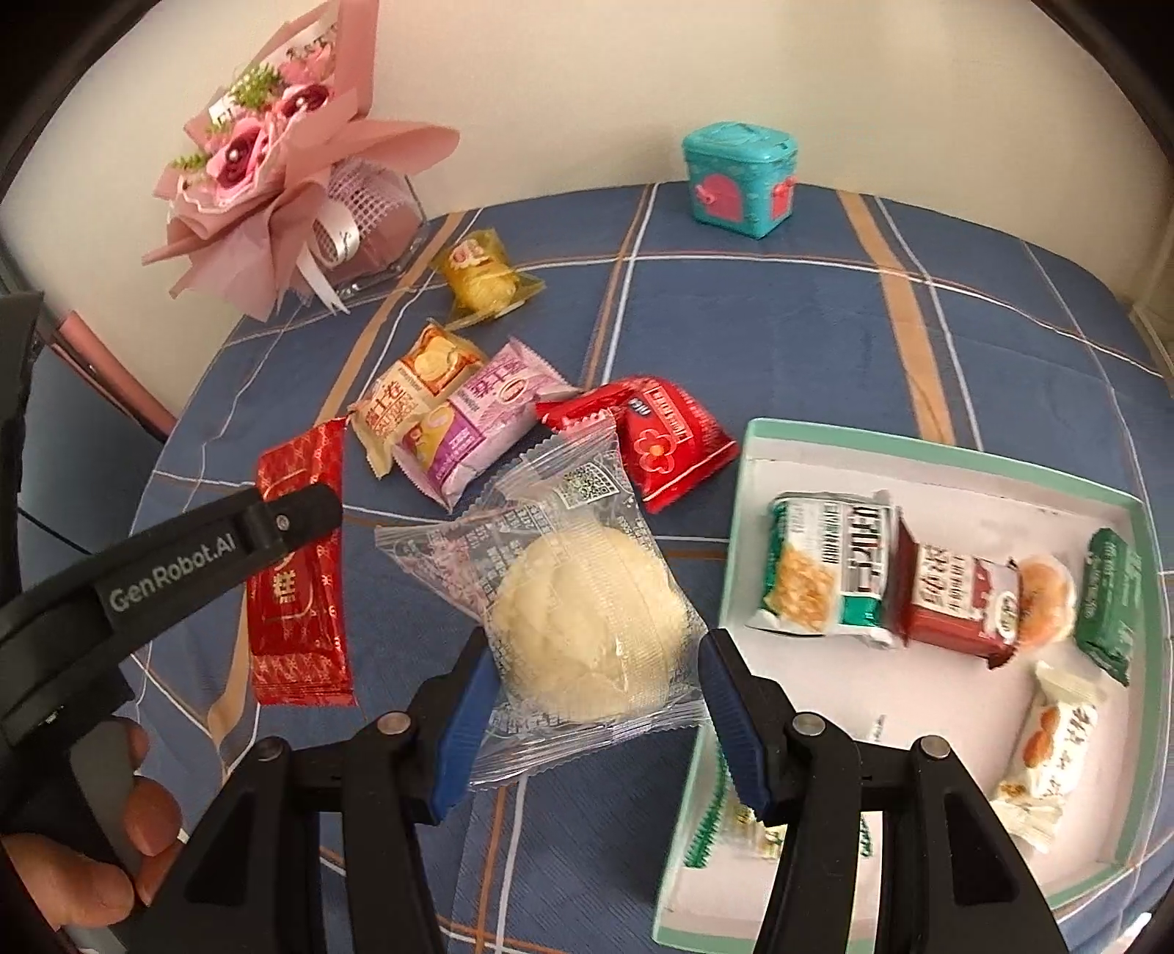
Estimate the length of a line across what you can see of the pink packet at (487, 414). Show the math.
Actual size ≈ 10.1 cm
Opposite edges: (415, 484), (544, 360)
Apparent size = √((544 − 415)² + (484 − 360)²) = 179 px
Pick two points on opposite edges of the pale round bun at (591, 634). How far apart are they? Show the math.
Actual size ≈ 5.1 cm
Opposite edges: (566, 530), (612, 718)
Apparent size = √((612 − 566)² + (718 − 530)²) = 194 px
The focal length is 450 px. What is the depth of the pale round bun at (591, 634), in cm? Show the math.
Distance = focal length × actual size / apparent size = 450 × 5.1 / 194 = 11.8 cm
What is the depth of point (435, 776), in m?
0.064
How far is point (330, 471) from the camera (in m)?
0.151
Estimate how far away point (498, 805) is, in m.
0.173
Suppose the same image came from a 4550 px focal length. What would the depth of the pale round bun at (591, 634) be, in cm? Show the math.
Distance = focal length × actual size / apparent size = 4550 × 5.1 / 194 = 119.6 cm
